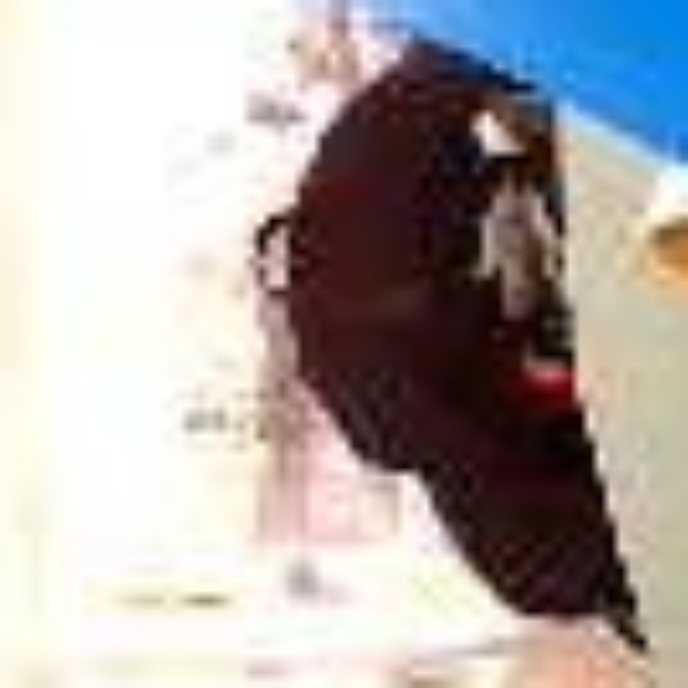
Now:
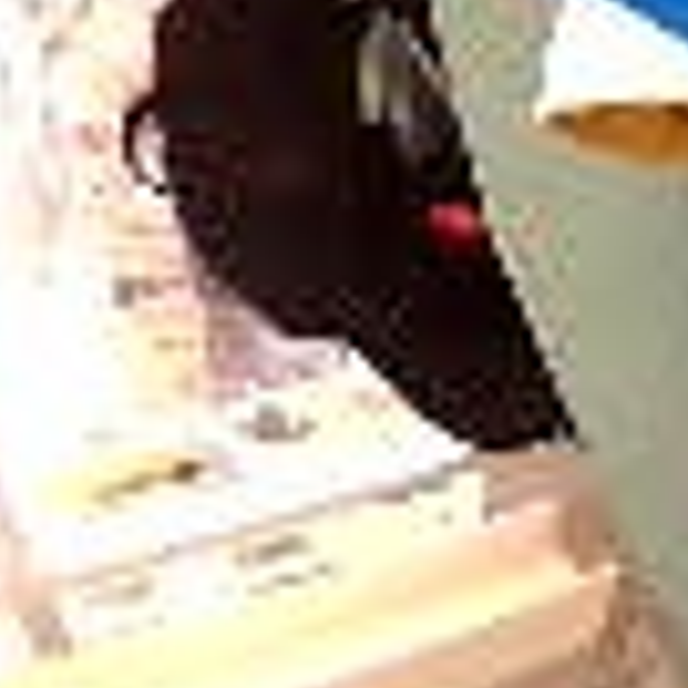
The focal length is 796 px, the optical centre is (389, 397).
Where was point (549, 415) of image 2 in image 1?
[607, 585]
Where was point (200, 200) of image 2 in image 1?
[312, 318]
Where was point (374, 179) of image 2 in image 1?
[473, 326]
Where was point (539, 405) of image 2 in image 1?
[599, 575]
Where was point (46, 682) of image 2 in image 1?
out of view
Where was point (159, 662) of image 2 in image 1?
out of view
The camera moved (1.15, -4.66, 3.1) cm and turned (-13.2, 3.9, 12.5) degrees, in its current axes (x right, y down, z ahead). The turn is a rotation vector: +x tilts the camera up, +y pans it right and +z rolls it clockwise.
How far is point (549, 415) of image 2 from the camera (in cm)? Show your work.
Match in image 1: (607, 585)
Lens distortion: too large to triangulate
Estimated depth ≈ 82.9 cm
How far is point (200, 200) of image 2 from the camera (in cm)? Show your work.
Match in image 1: (312, 318)
Lens distortion: too large to triangulate
Estimated depth ≈ 68.6 cm
